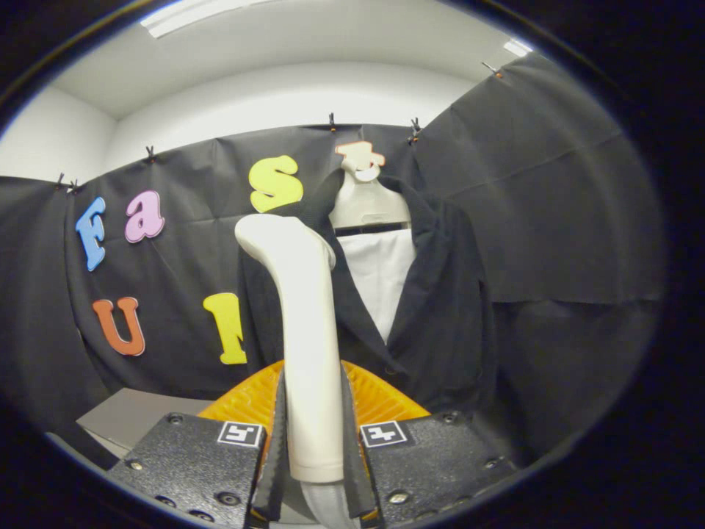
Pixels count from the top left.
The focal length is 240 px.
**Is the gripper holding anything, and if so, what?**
Yes, it is holding a cream-coloured, wand-like tool that looks like a garment steamer.

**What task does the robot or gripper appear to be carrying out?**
It seems to be steaming a dark jacket that hangs against a black backdrop.

**Measure the cream garment steamer located at <306, 324> to the dark jacket located at <440, 308>, straight line. Use cm. Round it. Reply in plain English.**
Around 27 cm.

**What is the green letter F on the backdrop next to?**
The F is blue, not green, and it's next to a pinkish-purple letter a.

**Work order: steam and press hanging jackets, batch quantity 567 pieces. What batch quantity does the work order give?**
The work order gives a batch quantity of 567 pieces.

